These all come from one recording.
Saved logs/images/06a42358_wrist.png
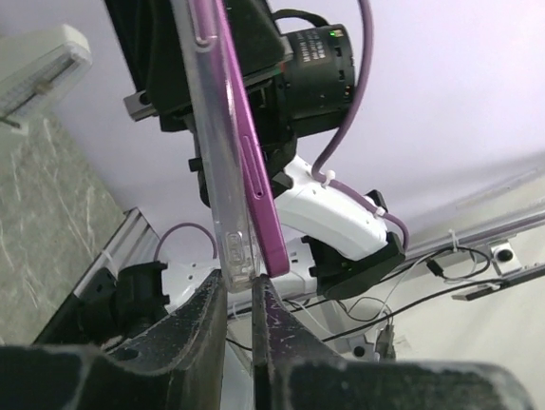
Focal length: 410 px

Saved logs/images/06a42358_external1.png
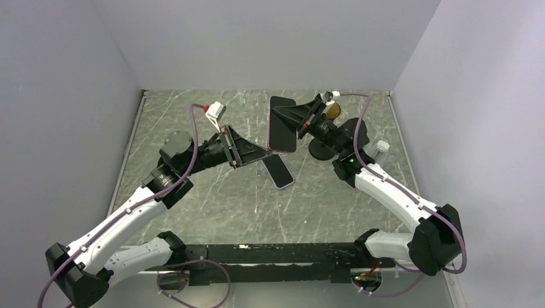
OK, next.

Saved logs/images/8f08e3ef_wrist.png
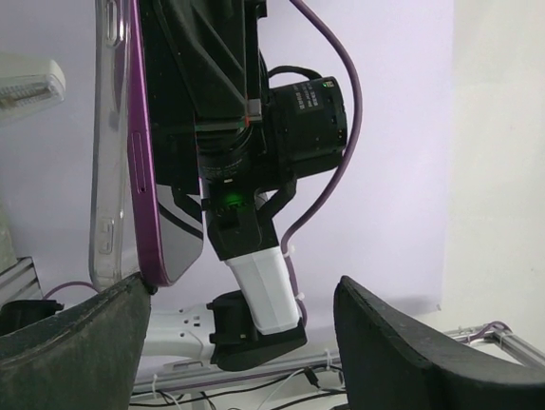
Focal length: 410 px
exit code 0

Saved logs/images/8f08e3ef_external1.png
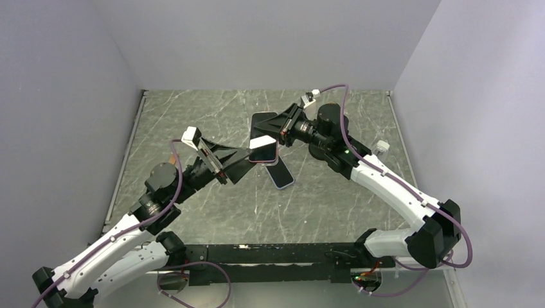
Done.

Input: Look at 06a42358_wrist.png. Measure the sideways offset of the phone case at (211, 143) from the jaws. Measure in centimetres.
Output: left: 0.7
